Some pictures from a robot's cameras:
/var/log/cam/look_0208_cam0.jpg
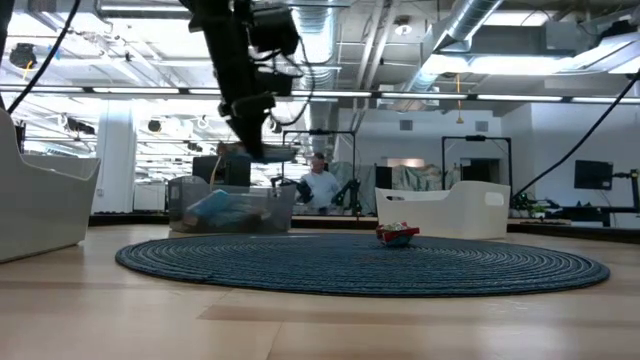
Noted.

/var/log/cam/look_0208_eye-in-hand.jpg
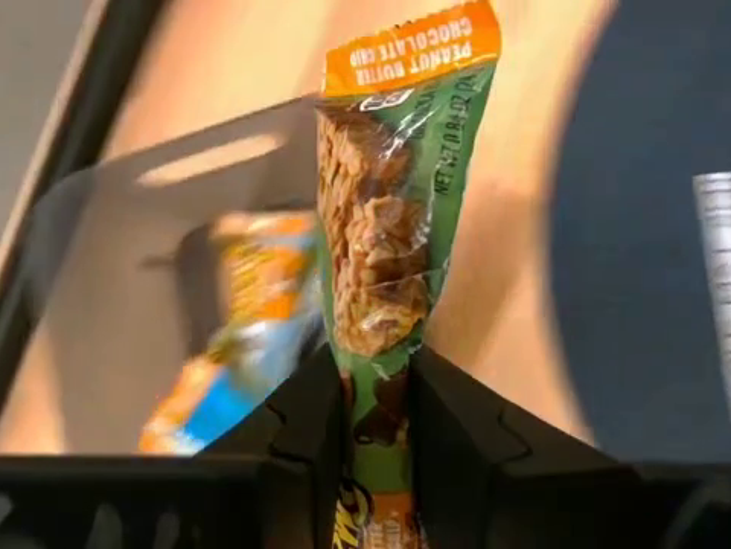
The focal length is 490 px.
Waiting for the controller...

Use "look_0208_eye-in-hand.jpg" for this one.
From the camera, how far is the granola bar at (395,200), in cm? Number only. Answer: 8.0
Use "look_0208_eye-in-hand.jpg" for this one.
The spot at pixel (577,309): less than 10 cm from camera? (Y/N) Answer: N
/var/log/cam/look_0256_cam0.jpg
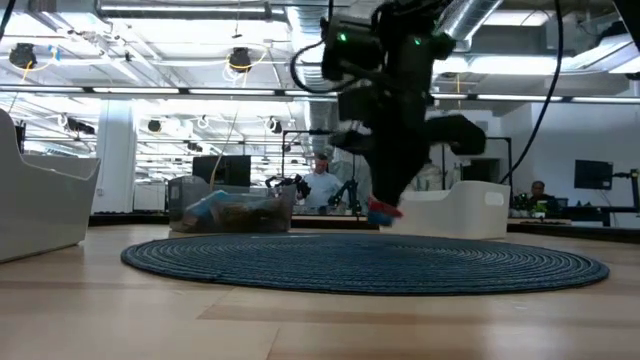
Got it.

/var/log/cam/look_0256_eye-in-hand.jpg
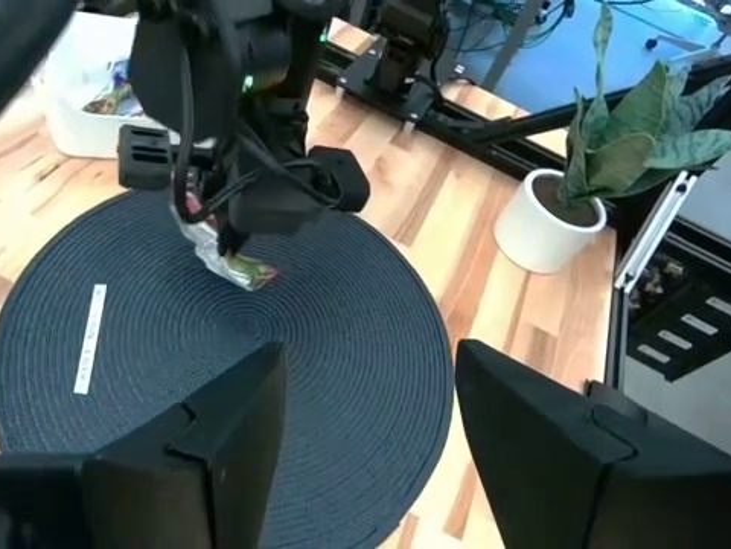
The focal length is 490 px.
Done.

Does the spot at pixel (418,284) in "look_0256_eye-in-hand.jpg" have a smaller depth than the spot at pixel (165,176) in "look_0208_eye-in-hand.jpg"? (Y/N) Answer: N
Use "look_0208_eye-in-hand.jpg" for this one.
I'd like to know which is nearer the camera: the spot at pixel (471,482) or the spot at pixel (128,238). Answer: spot at pixel (471,482)
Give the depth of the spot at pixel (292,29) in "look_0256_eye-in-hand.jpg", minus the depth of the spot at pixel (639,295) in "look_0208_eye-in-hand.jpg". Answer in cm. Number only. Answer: 7.0
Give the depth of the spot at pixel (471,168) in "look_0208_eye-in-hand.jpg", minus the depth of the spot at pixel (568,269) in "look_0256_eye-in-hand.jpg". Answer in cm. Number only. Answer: -38.8
